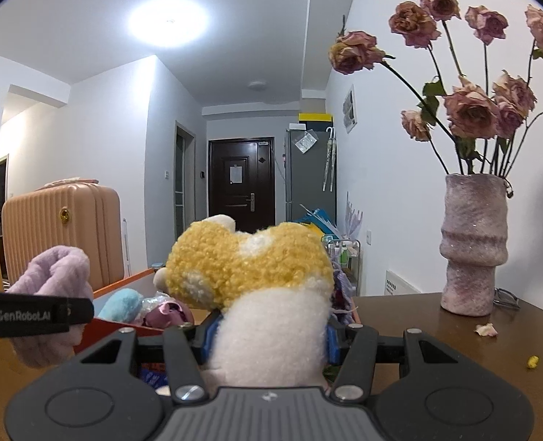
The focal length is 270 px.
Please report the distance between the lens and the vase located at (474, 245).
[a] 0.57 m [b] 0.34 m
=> b
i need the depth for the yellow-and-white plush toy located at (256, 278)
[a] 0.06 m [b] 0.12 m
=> b
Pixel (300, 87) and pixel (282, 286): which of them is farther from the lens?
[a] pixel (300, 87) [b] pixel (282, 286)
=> a
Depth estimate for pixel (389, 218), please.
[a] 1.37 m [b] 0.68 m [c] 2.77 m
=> a
